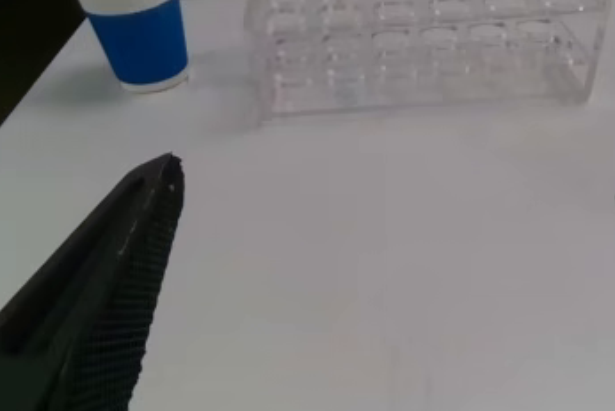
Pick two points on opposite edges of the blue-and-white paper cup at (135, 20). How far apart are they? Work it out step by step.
True span ≈ 6.2 cm
Edge pixels: (94, 26), (180, 14)
Span in the image = √((180 - 94)² + (26 - 14)²) = 87 px
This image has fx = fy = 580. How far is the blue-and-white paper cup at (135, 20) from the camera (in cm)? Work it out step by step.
Distance from the camera = focal length × true span / span in the image = 580 × 6.2 / 87 = 41.3 cm
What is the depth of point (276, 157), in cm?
38.2
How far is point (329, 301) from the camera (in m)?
0.288
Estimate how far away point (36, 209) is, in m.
0.359
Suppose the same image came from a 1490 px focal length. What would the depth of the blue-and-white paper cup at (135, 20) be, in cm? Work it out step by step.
Distance from the camera = focal length × true span / span in the image = 1490 × 6.2 / 87 = 106.2 cm
